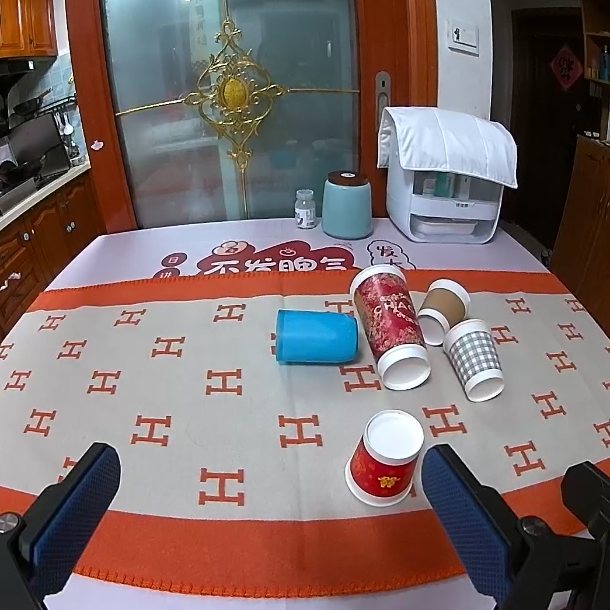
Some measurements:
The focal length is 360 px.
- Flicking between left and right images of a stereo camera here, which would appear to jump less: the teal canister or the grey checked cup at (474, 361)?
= the teal canister
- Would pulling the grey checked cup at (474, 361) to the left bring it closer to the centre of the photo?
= yes
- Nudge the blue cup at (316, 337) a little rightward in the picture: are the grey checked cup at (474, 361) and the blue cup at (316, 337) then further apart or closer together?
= closer together
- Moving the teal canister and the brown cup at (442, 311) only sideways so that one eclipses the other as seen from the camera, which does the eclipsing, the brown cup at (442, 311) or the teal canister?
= the brown cup
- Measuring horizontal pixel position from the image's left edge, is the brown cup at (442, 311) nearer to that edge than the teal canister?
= no
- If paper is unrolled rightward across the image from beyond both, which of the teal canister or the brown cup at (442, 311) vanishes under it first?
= the teal canister
